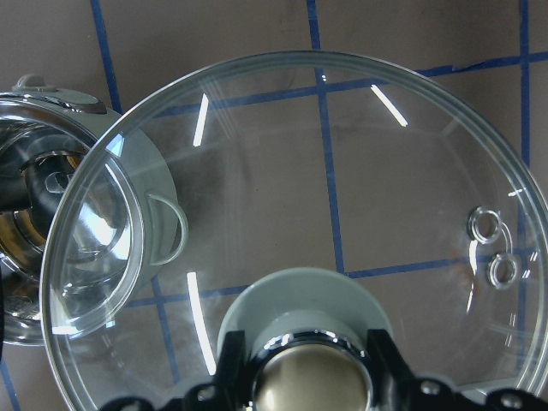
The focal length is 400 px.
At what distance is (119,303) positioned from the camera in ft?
1.202

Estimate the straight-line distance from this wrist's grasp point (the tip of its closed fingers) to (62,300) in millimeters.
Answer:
122

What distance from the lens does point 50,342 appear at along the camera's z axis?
18.7 centimetres

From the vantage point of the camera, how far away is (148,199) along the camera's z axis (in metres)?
0.351

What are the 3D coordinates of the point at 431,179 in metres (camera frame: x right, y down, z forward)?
(0.178, -0.028, 0.464)

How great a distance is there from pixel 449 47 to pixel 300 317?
42.3 centimetres

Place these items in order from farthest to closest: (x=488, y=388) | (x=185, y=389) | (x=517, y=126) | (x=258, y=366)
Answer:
1. (x=517, y=126)
2. (x=185, y=389)
3. (x=488, y=388)
4. (x=258, y=366)

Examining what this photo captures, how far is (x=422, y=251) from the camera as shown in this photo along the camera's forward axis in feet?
1.655

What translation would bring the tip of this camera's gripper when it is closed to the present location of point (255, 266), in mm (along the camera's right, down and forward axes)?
(-40, 20, 334)

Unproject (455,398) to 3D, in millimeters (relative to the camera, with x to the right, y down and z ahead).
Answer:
(47, 53, 106)

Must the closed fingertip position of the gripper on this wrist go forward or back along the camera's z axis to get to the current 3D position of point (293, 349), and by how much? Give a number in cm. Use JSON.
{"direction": "back", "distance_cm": 3.2}

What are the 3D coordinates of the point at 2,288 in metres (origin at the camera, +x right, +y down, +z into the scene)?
(-0.304, 0.094, 0.432)

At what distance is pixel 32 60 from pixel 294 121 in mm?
312

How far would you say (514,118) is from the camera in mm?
469

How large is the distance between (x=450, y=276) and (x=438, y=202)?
93 millimetres

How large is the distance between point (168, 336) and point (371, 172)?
301mm

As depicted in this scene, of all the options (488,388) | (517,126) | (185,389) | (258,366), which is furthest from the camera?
(517,126)

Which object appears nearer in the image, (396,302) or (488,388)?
(488,388)

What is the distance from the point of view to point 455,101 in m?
0.177

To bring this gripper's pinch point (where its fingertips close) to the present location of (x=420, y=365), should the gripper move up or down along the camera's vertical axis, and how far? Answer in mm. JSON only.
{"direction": "down", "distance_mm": 125}

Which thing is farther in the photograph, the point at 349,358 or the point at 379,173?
the point at 379,173

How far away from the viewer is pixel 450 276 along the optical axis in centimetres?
48.6

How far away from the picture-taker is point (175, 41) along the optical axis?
452mm

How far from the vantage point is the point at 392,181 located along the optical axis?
484mm

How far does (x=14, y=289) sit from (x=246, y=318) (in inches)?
16.48

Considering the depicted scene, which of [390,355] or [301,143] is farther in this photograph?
[301,143]

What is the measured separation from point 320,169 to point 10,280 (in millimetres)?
382
